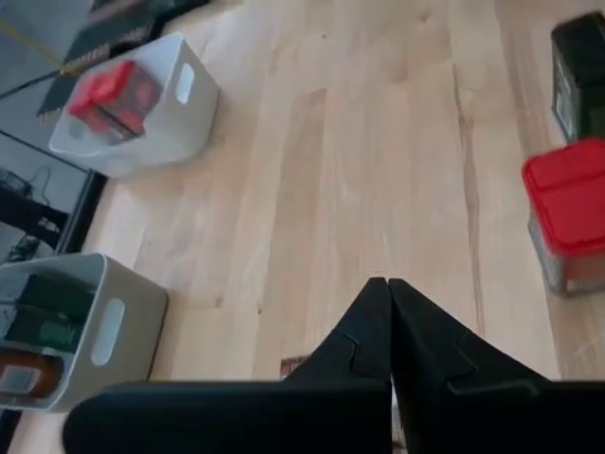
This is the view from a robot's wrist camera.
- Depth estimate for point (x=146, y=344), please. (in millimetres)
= 405
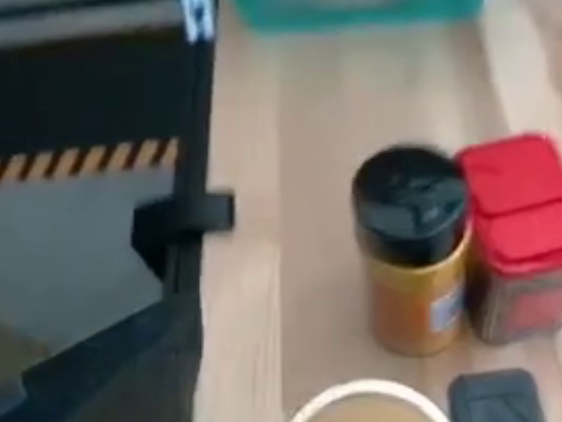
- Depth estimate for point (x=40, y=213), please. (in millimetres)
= 1522
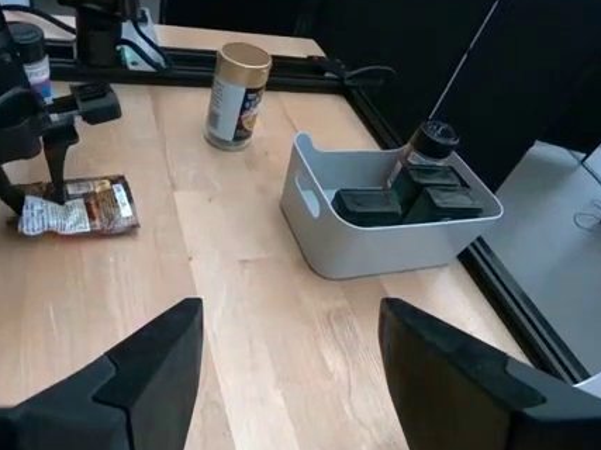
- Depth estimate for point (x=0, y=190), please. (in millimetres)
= 363
